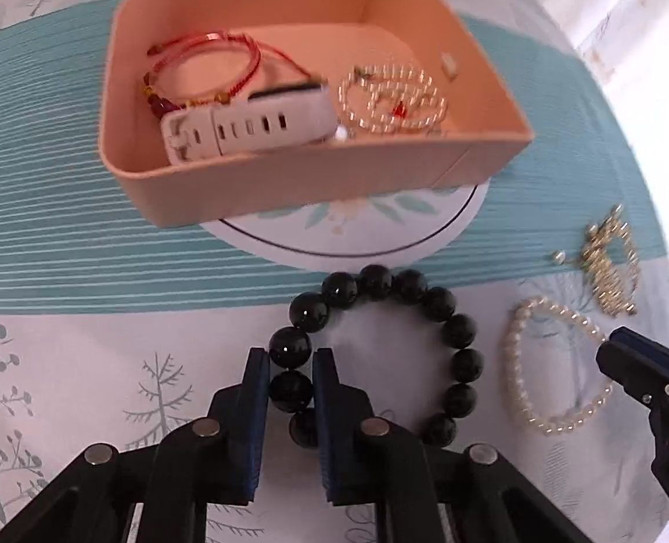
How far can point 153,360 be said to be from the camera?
12.3 centimetres

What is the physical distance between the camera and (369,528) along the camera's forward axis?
0.125 metres

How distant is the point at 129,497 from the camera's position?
57 mm

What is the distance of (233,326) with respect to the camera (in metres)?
0.134

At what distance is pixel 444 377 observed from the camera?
0.150 metres

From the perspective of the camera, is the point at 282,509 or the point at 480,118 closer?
the point at 282,509

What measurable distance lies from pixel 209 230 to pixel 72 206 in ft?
0.225

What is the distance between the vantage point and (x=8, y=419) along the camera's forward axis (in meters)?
0.097

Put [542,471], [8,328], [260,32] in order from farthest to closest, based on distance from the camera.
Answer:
[260,32] > [542,471] > [8,328]

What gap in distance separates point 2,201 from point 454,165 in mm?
221

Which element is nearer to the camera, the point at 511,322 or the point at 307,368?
the point at 307,368

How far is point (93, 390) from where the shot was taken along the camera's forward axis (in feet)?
0.372

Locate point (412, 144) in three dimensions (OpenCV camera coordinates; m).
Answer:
(0.029, -0.046, 0.122)

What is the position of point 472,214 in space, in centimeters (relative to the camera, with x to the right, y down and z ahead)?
(7.3, -2.9, 17.6)

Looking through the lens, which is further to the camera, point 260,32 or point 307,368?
point 260,32

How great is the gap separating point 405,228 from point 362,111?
0.066 meters

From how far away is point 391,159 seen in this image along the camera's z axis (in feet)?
0.424

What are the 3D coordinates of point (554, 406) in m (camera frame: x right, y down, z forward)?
(0.125, 0.075, 0.161)

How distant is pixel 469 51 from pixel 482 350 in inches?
5.98

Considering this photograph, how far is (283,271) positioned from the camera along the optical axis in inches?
5.71

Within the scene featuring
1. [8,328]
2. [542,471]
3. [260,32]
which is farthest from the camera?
[260,32]

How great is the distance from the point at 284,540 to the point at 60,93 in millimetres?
254
